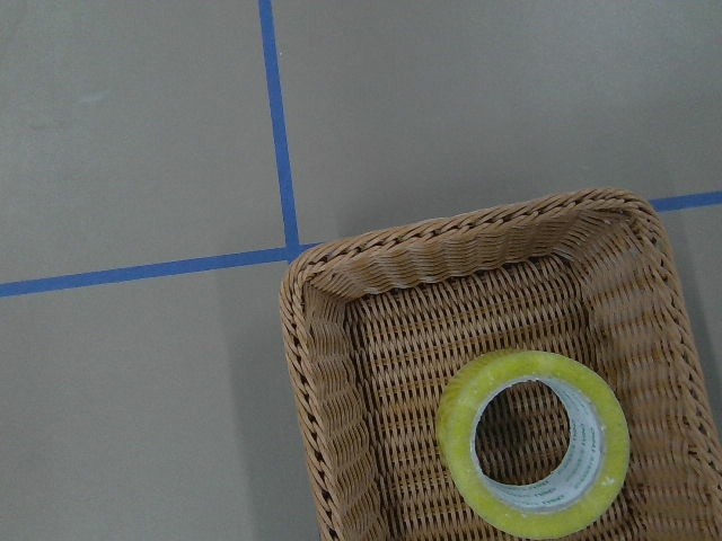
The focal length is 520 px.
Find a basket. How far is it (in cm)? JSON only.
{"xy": [451, 230], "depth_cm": 33.2}
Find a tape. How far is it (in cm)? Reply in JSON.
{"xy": [458, 434], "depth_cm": 32.2}
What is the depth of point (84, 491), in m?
0.381
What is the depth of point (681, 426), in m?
0.324
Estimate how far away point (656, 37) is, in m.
0.419
